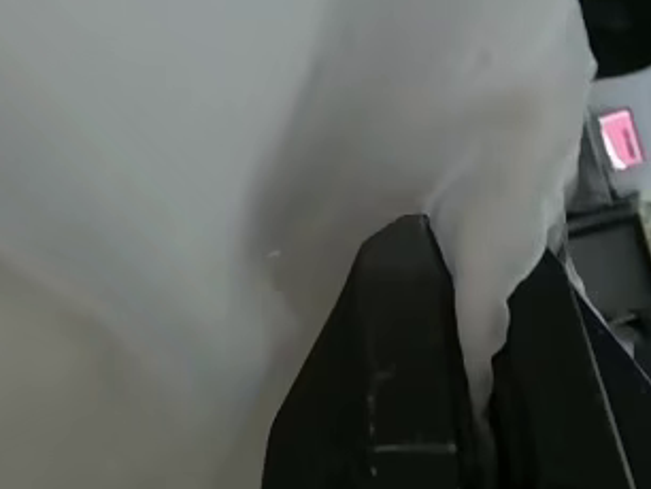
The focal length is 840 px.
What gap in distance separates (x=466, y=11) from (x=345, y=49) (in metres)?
0.014

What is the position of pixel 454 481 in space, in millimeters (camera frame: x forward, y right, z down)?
(59, 9, 16)

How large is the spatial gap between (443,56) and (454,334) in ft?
0.107

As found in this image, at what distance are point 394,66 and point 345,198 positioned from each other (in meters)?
0.015

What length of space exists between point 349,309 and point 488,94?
2.8 centimetres

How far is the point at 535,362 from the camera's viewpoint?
6.5 cm

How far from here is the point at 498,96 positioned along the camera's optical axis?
8.4cm

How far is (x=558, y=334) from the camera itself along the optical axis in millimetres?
66

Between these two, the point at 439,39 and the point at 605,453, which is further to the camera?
the point at 439,39

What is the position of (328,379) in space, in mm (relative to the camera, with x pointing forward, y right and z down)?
(68, 0, 11)

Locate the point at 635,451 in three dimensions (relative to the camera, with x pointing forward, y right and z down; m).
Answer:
(0.063, 0.023, 0.016)

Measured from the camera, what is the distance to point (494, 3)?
0.087 meters

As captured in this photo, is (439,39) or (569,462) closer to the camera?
(569,462)

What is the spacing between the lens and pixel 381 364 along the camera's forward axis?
0.066 metres

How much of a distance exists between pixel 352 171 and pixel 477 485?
0.126 ft

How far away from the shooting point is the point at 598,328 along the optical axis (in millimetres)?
68

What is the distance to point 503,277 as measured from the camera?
0.235ft

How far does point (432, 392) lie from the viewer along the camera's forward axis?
6.3 centimetres

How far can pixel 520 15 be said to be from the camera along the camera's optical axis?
0.282 feet
